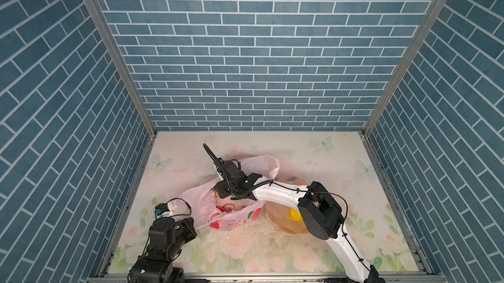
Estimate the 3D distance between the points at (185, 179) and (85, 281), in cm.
49.7
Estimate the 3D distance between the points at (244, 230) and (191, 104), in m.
0.659
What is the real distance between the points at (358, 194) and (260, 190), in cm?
55.9
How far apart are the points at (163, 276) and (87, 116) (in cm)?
59.9
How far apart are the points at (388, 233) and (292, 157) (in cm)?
50.8
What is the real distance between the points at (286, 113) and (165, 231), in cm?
82.8
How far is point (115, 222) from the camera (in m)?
0.939
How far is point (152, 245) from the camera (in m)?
0.579
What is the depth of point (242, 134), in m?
1.236
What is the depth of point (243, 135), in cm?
123.5
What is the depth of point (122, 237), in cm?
87.1
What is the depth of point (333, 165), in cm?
110.9
